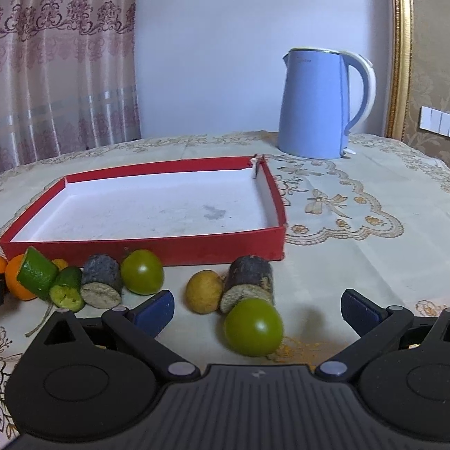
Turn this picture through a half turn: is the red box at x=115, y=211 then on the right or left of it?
Right.
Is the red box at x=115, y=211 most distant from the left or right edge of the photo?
Right.
